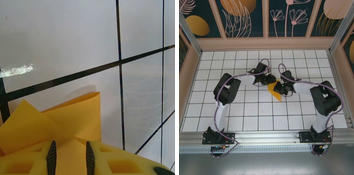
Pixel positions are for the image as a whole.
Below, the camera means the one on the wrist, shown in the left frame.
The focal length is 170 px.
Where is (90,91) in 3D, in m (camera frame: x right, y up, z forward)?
(0.002, -0.003, 0.119)

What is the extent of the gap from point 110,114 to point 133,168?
0.242 ft

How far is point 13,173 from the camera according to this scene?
0.07m

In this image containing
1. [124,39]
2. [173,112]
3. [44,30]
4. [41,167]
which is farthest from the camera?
[173,112]

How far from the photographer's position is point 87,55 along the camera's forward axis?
4.45 inches

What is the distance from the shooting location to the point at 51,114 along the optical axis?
3.68 inches

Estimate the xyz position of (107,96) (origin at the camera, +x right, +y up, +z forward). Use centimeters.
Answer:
(1.5, -0.7, 13.5)

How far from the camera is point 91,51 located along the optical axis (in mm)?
115

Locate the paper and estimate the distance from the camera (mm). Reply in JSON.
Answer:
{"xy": [56, 120], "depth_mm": 97}

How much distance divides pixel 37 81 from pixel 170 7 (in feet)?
0.69

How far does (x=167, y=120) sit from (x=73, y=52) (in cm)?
20.8

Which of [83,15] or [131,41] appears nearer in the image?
[83,15]

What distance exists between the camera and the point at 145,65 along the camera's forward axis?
18.3cm

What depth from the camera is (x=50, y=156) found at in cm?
7.5

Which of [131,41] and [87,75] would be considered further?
[131,41]

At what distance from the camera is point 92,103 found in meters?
0.12

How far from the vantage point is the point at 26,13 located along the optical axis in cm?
7.7

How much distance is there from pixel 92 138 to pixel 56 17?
8.3cm
